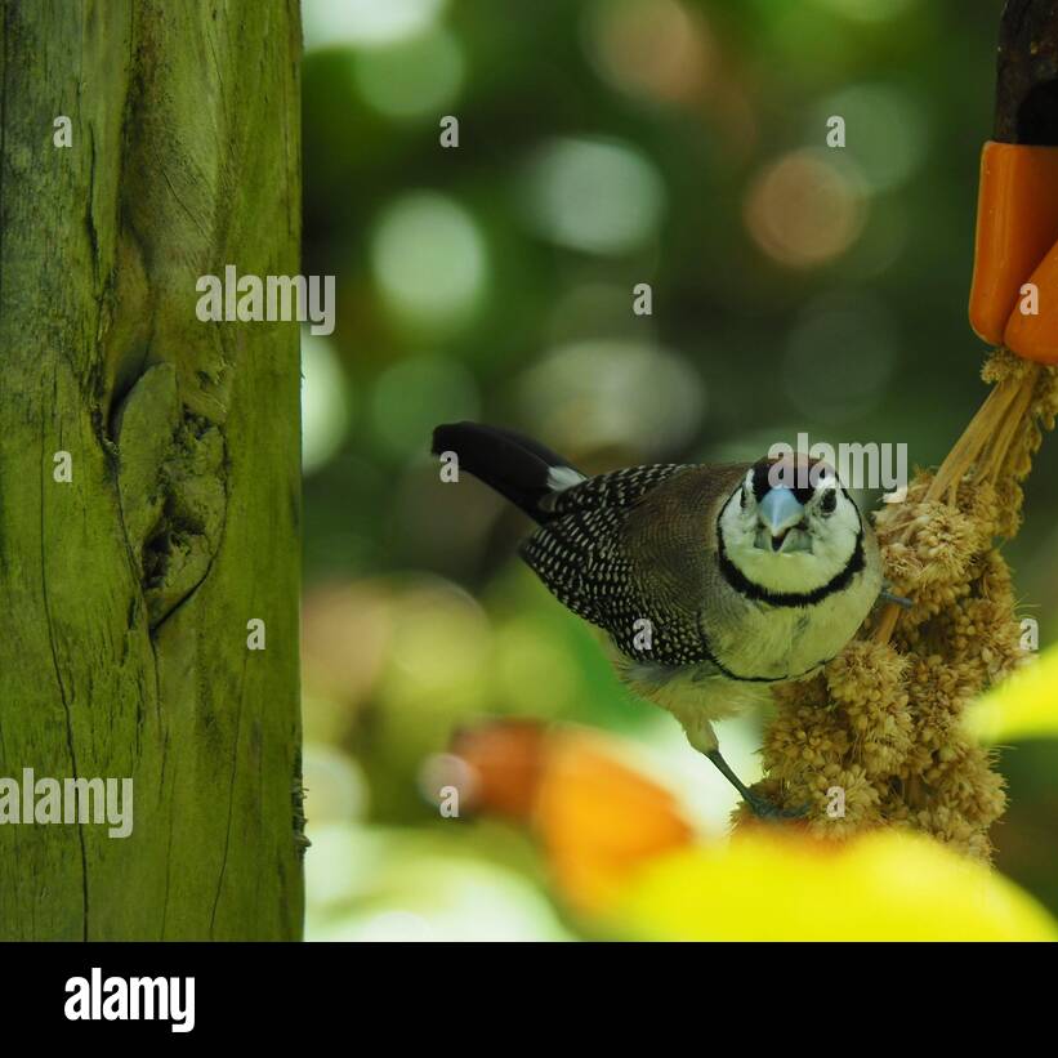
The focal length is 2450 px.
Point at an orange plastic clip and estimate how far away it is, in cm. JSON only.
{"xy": [1021, 222], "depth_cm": 35.3}
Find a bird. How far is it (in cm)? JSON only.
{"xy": [692, 570], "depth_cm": 40.9}
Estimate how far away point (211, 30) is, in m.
0.347
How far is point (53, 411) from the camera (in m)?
0.338
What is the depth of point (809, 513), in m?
0.369
